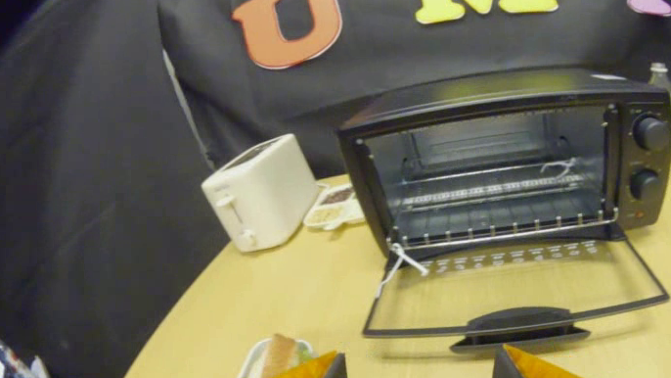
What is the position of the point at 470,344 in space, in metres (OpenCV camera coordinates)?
(0.103, 0.141, 0.209)

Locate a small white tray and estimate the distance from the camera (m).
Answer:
(335, 209), 0.558 m

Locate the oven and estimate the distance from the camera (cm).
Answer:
[511,156], 46.6 cm

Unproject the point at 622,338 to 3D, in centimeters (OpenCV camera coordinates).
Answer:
(21.8, 12.9, 14.7)

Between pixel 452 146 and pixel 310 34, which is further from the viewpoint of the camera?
pixel 310 34

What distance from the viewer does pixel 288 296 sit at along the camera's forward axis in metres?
0.404

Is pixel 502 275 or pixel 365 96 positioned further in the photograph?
pixel 365 96

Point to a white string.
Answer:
[421, 267]

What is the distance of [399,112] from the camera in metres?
0.286

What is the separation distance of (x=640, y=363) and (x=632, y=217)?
186 mm

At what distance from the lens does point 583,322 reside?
0.184m

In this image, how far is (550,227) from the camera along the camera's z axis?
27.3cm

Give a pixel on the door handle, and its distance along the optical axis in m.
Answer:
(520, 325), 0.184 m

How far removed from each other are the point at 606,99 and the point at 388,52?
558 millimetres

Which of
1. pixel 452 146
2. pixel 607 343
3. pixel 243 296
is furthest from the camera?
pixel 452 146

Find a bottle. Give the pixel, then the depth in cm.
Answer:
(661,79), 27.7 cm

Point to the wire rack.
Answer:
(505, 200)

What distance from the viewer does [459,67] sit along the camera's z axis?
626 millimetres

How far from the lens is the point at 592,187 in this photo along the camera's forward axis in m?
0.266

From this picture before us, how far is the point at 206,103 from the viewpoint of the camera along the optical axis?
2.867ft

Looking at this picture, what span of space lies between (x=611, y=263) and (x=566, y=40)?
605 millimetres

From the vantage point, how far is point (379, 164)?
1.063 ft

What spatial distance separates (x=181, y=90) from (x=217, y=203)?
622 mm
